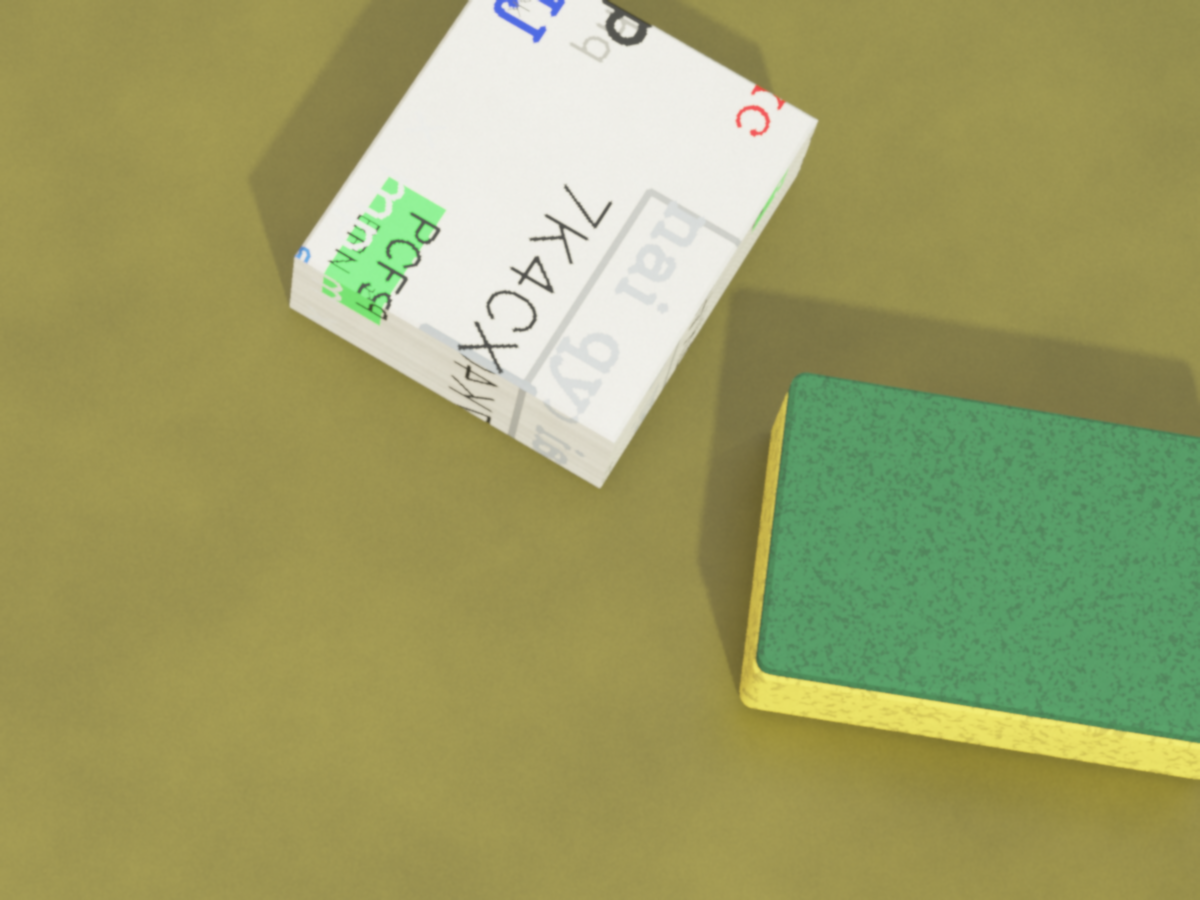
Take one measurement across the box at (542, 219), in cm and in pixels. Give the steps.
True span ≈ 8.8 cm
Edge pixels: (435, 391), (661, 31)
Apparent span = √((661 − 435)² + (391 − 31)²) = 425 px
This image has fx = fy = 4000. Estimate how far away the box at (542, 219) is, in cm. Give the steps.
Distance = focal length × true span ÷ apparent span = 4000 × 8.8 ÷ 425 = 82.8 cm
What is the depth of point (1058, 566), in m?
0.79
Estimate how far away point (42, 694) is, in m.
0.78
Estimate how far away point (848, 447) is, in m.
0.79
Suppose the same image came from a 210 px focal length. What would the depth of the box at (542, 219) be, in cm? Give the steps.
Distance = focal length × true span ÷ apparent span = 210 × 8.8 ÷ 425 = 4.3 cm
